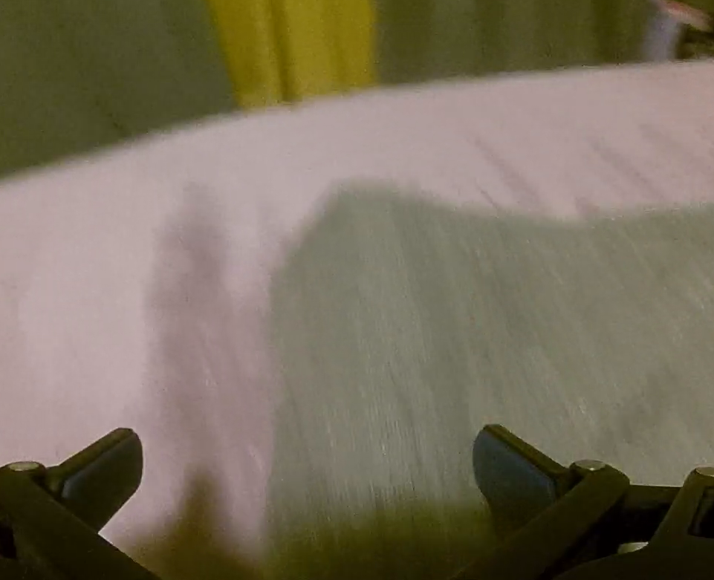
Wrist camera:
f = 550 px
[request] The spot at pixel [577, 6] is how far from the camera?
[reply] Around 1.026 m.
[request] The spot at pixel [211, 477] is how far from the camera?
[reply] Around 0.206 m.
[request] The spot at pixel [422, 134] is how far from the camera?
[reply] Around 0.373 m.
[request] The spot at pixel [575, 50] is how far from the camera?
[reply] Around 1.093 m.
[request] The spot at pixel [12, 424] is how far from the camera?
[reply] Around 0.219 m.
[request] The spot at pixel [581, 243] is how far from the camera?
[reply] Around 0.294 m.
